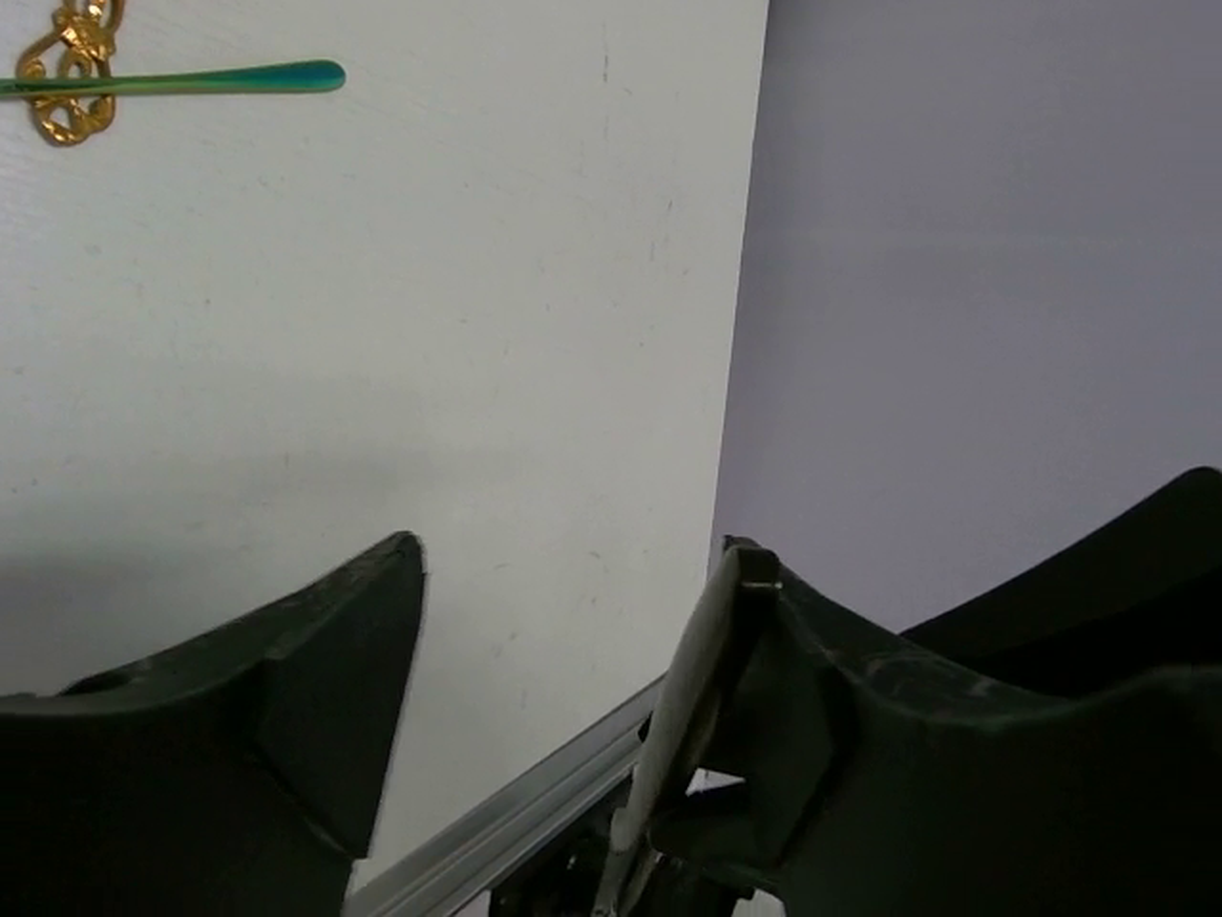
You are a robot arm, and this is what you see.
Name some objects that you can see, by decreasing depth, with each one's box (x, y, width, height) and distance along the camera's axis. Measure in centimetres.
green metallic spoon handle: [0, 59, 346, 40], 29.6 cm
gold ornate metal handle: [15, 0, 109, 145], 22.4 cm

